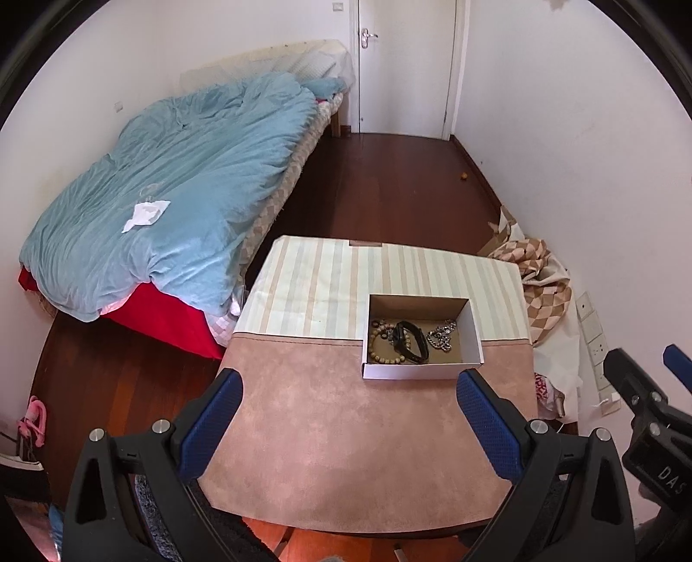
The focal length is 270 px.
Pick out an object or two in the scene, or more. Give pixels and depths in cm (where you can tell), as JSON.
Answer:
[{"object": "small open cardboard box", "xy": [469, 329], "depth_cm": 40.3}, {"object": "blue duvet", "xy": [173, 186]}, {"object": "black watch band", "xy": [411, 342]}, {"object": "wooden bead bracelet", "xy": [377, 346]}, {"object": "closed white door", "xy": [402, 65]}, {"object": "cloth-covered table", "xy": [346, 432], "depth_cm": 36.1}]

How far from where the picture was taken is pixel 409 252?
579 millimetres

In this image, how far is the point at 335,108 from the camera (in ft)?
4.895

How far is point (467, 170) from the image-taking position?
1760 millimetres

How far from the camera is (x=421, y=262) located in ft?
1.847

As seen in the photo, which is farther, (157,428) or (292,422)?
(292,422)

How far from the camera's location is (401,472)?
1.052 ft

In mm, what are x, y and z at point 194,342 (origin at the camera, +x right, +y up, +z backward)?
(-427, -136, -642)

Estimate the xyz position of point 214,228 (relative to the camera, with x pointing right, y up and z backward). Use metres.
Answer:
(-0.265, 0.128, -0.471)

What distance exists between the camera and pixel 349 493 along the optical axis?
302mm

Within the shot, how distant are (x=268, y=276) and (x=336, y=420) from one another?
0.325 metres

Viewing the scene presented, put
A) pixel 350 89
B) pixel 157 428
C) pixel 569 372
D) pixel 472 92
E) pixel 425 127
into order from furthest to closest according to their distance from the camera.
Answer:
pixel 425 127 > pixel 350 89 > pixel 472 92 > pixel 569 372 > pixel 157 428

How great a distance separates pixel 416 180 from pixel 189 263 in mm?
1566

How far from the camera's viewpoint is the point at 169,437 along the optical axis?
0.061 meters

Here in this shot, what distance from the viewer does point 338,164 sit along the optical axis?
1748 mm

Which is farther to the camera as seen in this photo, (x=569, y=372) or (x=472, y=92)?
(x=472, y=92)

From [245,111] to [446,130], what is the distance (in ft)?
6.034

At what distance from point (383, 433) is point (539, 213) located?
46.80 inches
